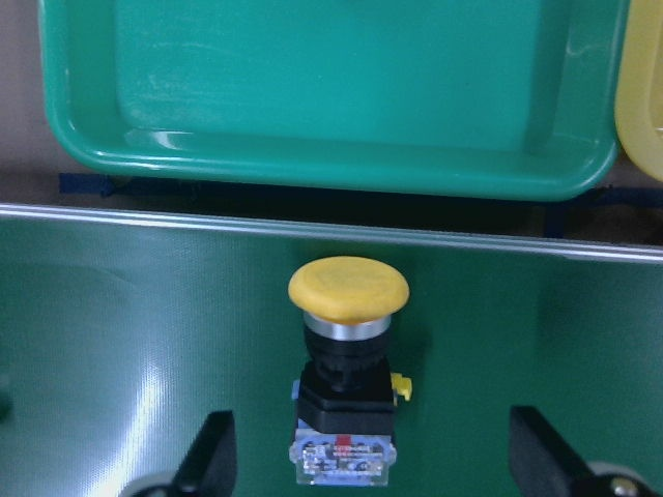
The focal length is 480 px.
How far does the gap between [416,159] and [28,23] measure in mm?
192

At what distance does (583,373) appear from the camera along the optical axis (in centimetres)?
18.2

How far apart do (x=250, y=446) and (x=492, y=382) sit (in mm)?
98

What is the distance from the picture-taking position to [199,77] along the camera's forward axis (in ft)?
0.744

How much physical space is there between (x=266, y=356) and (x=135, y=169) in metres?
0.103

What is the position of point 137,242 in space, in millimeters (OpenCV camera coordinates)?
(-71, -2, 174)

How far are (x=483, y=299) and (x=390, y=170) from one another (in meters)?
0.071

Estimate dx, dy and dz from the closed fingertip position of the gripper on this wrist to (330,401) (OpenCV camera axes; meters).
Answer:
(-0.013, -0.009, -0.006)

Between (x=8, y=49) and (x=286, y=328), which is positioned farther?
(x=8, y=49)

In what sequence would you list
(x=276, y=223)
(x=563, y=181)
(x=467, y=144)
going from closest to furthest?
1. (x=276, y=223)
2. (x=563, y=181)
3. (x=467, y=144)

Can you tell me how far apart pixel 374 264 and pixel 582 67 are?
13.9cm

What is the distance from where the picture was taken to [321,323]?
153mm

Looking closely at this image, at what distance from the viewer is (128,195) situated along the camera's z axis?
0.791 feet

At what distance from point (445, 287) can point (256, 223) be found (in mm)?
73

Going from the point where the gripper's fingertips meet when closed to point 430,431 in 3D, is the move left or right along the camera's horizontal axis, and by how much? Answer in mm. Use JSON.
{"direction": "right", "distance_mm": 26}

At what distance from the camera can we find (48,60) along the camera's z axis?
0.205m

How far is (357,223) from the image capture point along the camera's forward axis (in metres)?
0.242

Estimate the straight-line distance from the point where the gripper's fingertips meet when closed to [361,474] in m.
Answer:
0.018

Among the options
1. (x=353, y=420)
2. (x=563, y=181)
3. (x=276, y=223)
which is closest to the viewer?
(x=353, y=420)

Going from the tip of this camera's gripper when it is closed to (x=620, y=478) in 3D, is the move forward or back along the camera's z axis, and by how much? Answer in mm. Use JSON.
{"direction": "back", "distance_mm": 58}

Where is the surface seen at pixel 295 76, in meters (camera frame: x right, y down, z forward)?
(-0.018, -0.081, 0.226)

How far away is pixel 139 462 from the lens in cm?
19.4

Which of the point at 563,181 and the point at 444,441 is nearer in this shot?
the point at 444,441

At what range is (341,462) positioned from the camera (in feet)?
0.525

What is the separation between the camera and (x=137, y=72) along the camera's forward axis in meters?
0.226

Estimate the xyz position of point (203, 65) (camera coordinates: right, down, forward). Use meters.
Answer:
(-0.061, -0.086, 0.226)
